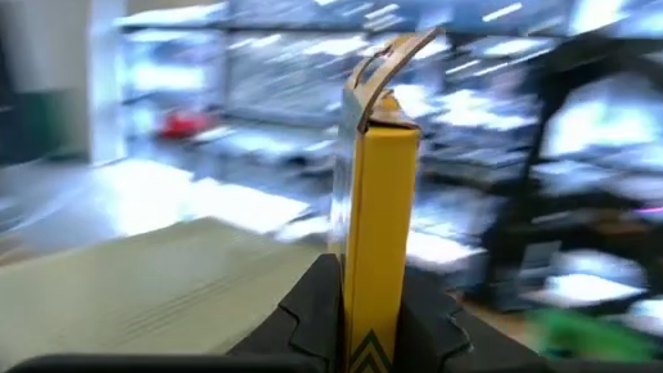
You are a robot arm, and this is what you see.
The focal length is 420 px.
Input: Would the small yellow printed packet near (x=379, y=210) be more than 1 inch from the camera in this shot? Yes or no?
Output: Yes.
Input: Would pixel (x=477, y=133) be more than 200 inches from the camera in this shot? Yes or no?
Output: No.
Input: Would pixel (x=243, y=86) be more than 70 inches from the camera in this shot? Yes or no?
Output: Yes.
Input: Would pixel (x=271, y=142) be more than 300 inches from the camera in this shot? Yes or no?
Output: No.
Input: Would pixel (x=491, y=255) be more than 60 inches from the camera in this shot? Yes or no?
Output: No.
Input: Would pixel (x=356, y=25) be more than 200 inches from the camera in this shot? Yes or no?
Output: No.
